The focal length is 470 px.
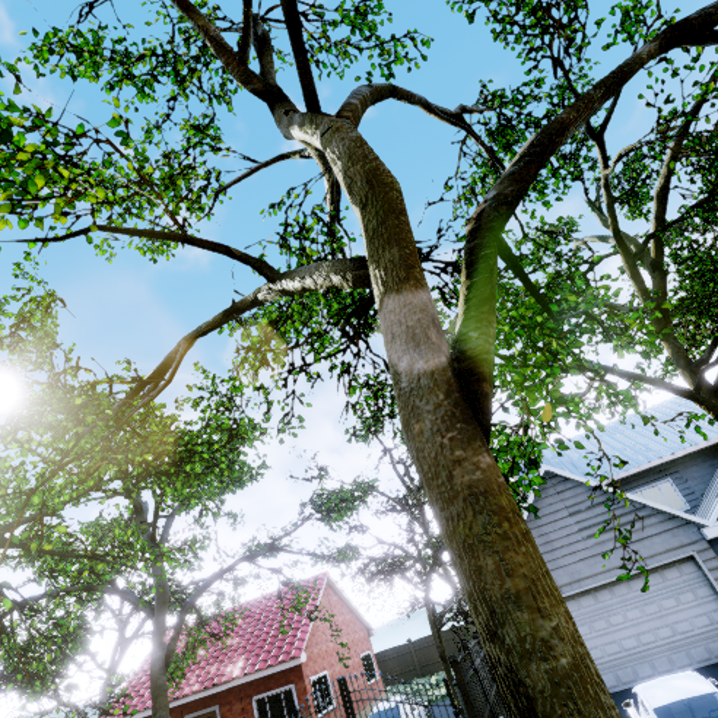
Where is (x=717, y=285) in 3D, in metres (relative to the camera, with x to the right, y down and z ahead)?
(9.62, -2.04, 13.39)

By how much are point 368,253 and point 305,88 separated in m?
2.51

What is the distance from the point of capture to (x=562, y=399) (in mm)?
6199

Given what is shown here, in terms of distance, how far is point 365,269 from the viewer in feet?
12.1

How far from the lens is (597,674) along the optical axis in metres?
2.29

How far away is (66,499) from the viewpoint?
311 inches

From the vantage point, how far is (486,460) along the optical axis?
266cm

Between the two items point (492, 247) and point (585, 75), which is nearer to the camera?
point (492, 247)

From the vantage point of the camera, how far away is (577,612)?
1485 centimetres

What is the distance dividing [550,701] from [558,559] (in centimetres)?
1506

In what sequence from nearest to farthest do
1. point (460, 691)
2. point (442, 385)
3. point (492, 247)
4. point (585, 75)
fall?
point (442, 385), point (492, 247), point (585, 75), point (460, 691)

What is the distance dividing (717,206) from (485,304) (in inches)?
446

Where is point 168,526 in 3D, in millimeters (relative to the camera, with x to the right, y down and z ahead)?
(-6961, 6014, 16637)

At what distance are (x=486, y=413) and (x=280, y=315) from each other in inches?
202

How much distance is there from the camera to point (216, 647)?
74.9ft

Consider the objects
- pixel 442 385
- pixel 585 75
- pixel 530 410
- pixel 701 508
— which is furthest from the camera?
pixel 701 508

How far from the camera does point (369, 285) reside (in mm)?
3763

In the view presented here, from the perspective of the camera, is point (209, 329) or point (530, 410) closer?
point (530, 410)

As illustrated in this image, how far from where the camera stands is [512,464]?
6267 millimetres

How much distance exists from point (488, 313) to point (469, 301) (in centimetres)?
16

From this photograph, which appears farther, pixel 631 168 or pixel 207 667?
pixel 207 667

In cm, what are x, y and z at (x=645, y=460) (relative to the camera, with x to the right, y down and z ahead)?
(1291, 454, 2251)

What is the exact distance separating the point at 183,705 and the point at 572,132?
2559cm
